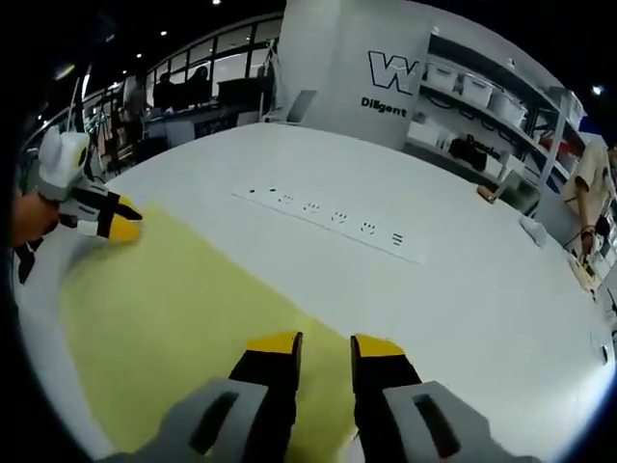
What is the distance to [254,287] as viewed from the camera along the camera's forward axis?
0.17 m

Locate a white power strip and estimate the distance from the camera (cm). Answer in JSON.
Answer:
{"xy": [328, 214], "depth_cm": 27.9}

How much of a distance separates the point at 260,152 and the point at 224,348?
45.9cm

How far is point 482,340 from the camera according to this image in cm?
14.8

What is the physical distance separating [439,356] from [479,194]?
2.113 ft

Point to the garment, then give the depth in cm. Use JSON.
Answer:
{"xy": [183, 317], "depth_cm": 13.1}

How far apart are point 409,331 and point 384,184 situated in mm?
314

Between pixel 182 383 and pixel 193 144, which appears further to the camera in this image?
pixel 193 144

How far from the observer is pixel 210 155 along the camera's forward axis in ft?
1.41

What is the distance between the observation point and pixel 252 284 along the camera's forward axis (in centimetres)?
17.5

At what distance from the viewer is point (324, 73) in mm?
1617

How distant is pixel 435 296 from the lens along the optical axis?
192 mm

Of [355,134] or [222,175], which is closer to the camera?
[222,175]

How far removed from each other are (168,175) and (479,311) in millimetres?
592

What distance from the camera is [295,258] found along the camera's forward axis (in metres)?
0.21

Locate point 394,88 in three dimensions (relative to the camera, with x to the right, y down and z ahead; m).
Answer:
(0.816, -1.692, 1.667)

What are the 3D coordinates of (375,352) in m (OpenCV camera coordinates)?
(0.026, 0.053, 0.085)

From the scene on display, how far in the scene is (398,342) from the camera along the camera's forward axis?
15.0 cm
